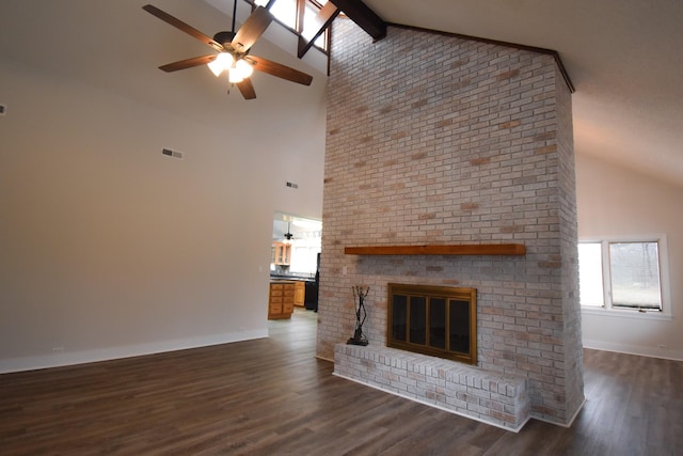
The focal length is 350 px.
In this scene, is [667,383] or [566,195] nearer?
[566,195]

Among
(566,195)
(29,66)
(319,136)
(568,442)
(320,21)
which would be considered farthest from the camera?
(319,136)

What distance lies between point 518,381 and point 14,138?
571cm

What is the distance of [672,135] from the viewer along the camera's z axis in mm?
3664

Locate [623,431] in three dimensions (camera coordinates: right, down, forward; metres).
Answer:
(2.29, 1.65, 2.81)

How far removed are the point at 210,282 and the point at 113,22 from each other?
359cm

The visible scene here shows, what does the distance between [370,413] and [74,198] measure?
421 cm

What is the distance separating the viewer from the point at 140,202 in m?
4.82

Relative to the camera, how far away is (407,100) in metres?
4.37

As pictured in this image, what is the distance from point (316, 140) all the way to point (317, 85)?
135 cm

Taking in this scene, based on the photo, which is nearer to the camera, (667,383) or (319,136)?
(667,383)

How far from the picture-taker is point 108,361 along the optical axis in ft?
14.2

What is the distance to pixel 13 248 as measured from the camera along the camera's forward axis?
3.81 meters

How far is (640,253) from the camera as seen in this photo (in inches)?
229

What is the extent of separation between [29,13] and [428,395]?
5.40 metres

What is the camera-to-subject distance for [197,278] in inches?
212

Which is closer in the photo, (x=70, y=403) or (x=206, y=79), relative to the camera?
(x=70, y=403)

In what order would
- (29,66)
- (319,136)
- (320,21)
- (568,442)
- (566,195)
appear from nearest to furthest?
(568,442), (566,195), (29,66), (320,21), (319,136)

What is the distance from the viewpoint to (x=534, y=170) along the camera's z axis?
10.7 feet

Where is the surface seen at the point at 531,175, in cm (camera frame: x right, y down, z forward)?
(179, -49, 327)

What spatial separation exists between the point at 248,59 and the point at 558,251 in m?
3.37

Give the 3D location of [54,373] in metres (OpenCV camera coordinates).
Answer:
(-3.14, 1.59, 3.80)

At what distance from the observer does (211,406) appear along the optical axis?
3.07 metres
